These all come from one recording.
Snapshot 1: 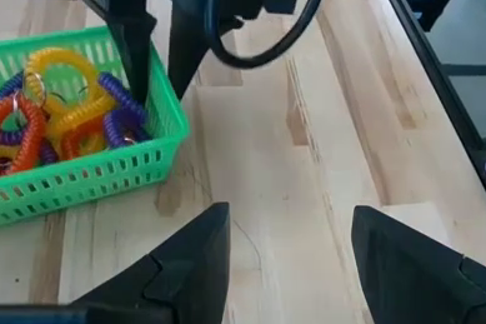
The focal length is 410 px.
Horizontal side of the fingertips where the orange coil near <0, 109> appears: left
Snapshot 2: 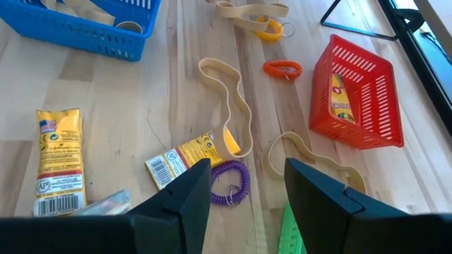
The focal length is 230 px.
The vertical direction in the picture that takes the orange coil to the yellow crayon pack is down.
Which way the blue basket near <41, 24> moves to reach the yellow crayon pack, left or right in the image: right.
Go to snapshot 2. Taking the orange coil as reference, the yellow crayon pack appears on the right side in the photo.
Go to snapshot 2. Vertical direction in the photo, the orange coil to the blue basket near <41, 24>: up.
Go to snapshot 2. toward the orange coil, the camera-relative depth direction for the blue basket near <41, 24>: farther
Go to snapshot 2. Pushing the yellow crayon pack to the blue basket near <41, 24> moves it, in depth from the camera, closer
